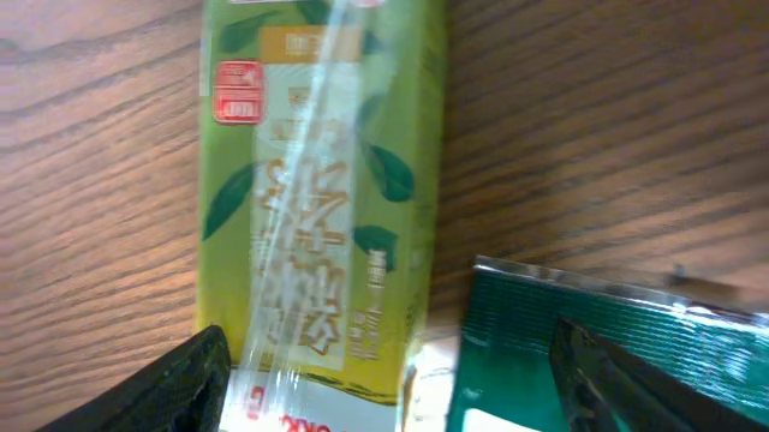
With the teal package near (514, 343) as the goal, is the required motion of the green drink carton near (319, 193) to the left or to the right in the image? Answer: right
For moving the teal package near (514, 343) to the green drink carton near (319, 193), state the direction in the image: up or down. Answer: up
